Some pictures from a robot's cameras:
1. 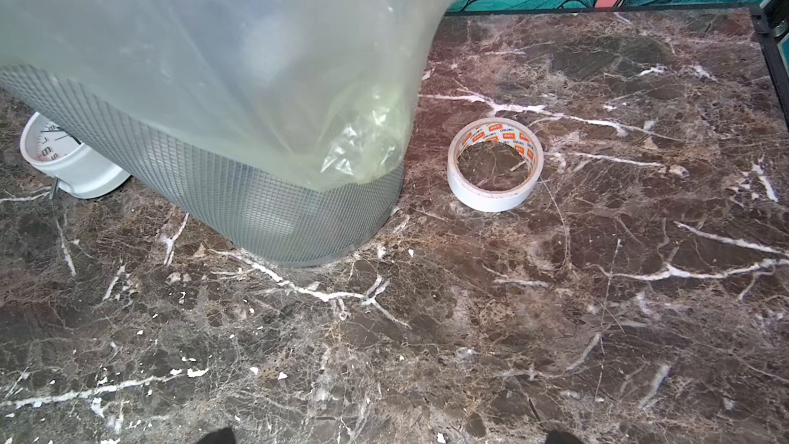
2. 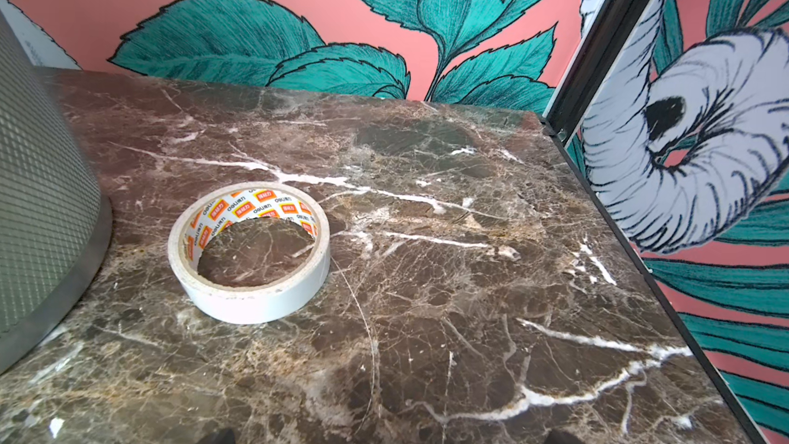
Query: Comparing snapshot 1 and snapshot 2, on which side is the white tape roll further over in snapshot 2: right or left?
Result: left
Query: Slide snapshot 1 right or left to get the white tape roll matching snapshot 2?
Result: left
